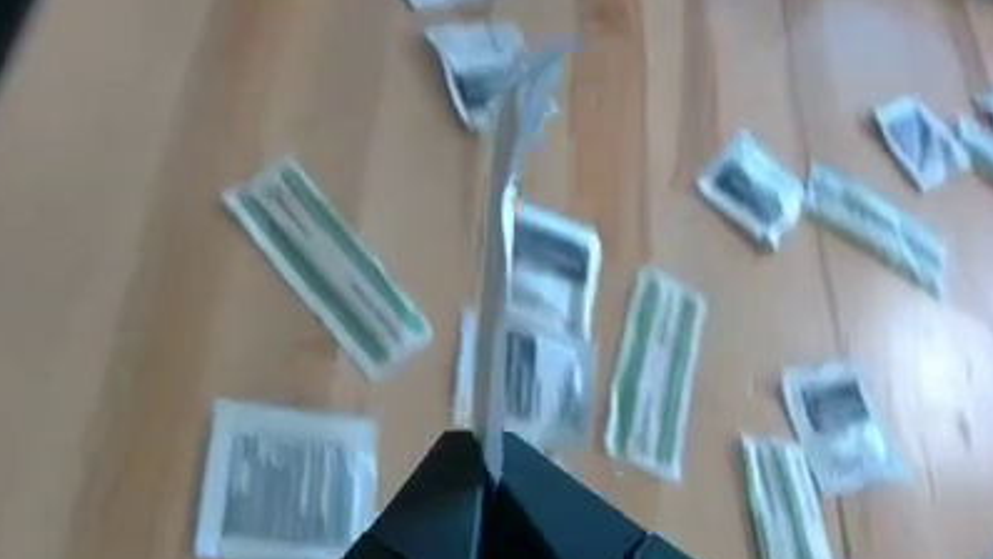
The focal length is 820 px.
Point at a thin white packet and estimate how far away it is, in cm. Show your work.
Position in the image: (832, 413)
Edge pixels: (814, 366), (866, 485)
Apparent size = √((866 - 814)² + (485 - 366)²) = 130 px
Actual size ≈ 5.6 cm
Distance = focal length × actual size / apparent size = 820 × 5.6 / 130 = 35.3 cm
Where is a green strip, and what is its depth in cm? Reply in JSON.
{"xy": [293, 178], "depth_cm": 31.8}
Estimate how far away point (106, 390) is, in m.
0.26
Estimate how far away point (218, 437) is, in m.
0.27
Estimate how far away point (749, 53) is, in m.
0.45
